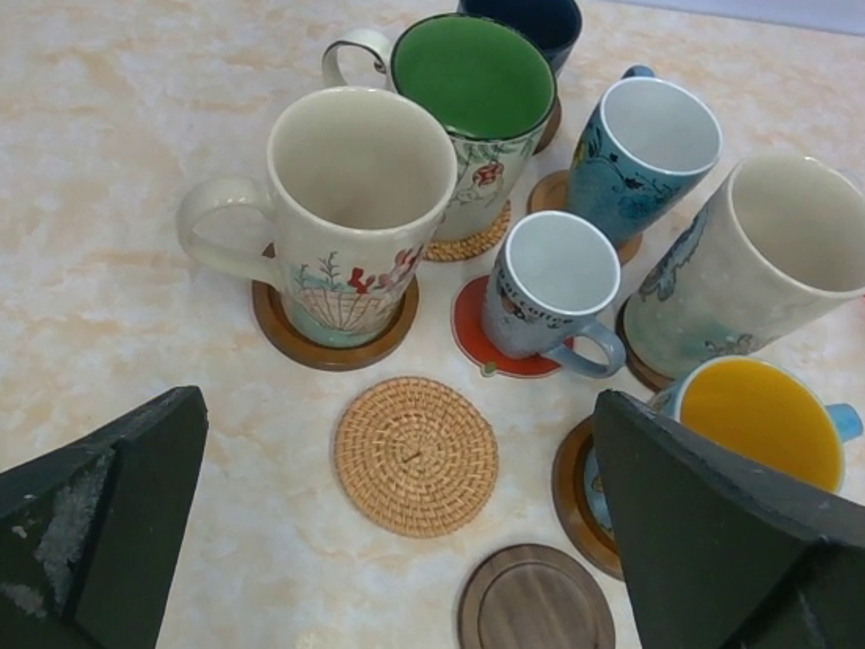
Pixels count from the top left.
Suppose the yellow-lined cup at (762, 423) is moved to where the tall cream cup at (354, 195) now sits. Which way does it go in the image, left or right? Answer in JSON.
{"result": "left"}
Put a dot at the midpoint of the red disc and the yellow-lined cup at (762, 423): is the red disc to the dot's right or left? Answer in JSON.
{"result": "left"}
